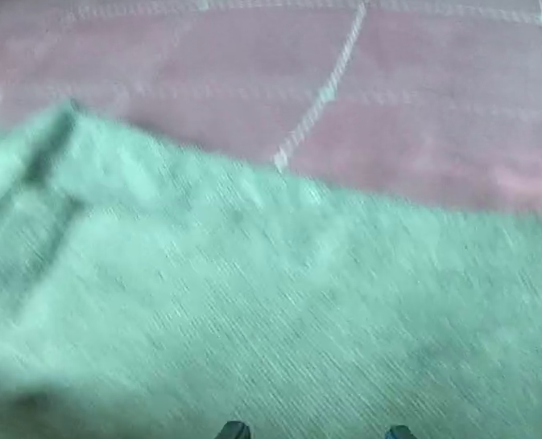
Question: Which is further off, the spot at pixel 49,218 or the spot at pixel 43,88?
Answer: The spot at pixel 43,88

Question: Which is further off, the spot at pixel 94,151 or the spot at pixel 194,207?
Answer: The spot at pixel 94,151

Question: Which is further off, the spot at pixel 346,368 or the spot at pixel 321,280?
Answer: The spot at pixel 321,280

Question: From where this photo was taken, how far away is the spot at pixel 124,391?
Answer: 21.7 cm

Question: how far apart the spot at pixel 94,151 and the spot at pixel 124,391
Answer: 17.9 cm

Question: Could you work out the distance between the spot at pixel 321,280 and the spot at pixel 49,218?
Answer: 15.3 cm

